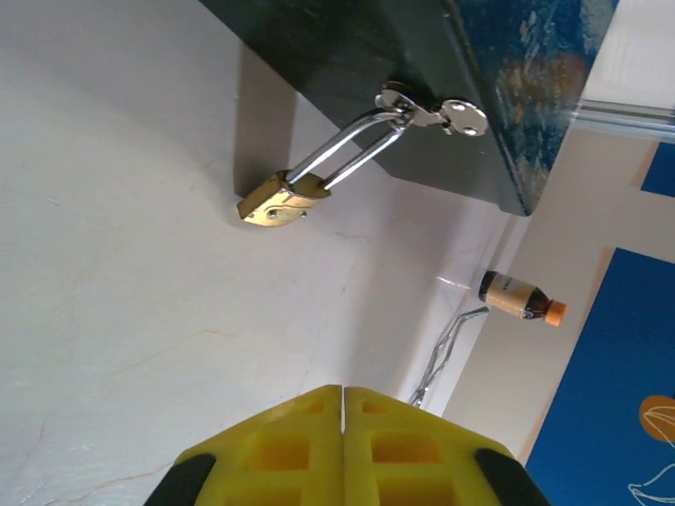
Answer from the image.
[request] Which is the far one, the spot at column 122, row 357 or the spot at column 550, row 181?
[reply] The spot at column 550, row 181.
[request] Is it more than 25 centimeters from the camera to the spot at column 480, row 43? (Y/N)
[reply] N.
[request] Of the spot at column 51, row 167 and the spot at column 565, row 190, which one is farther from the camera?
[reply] The spot at column 565, row 190.
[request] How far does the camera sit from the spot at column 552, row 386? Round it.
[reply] Roughly 65 centimeters.
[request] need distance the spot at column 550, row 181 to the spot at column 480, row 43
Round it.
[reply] Roughly 75 centimeters.
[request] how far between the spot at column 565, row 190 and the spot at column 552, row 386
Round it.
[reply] Roughly 35 centimeters.
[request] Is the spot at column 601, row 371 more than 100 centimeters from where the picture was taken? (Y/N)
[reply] N.
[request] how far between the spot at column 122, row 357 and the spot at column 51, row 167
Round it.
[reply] Roughly 7 centimeters.
